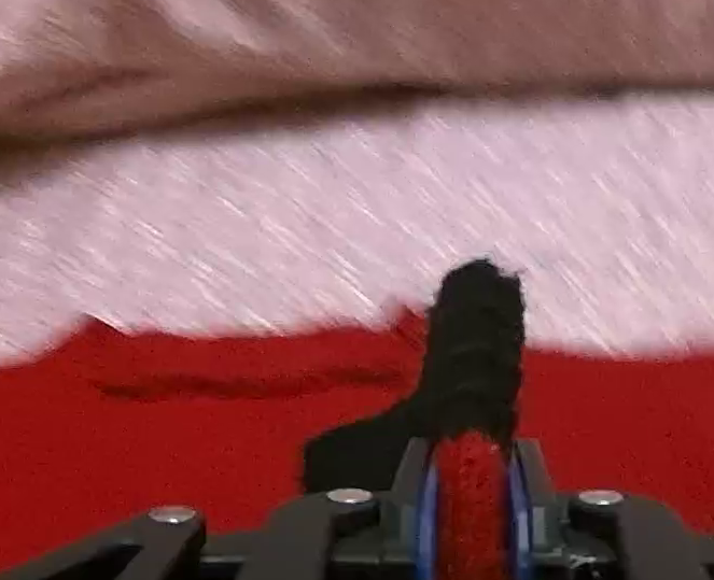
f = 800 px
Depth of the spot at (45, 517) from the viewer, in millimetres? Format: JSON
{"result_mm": 265}

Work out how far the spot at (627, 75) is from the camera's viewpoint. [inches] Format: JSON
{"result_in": 21.5}

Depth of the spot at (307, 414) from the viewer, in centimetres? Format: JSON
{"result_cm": 31.4}

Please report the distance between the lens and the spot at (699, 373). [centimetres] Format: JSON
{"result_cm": 31.6}

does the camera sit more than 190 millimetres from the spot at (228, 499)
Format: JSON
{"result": true}

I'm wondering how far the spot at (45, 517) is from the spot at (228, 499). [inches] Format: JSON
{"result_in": 2.7}

